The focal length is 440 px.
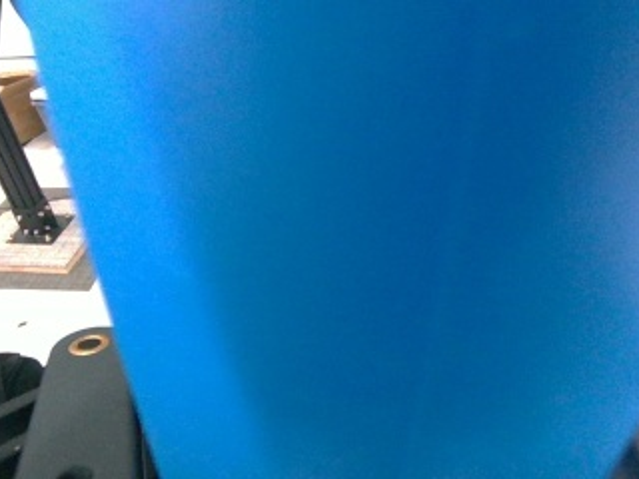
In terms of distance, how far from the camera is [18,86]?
7.586ft

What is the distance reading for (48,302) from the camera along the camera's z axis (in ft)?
4.321

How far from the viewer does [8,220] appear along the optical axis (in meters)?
1.674

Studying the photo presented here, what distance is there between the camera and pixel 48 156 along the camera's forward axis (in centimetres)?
215.8

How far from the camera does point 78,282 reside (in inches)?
54.83

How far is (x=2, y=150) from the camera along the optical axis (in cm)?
139.2

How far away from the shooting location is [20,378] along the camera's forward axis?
0.375 m

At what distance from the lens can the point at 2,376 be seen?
0.358 m
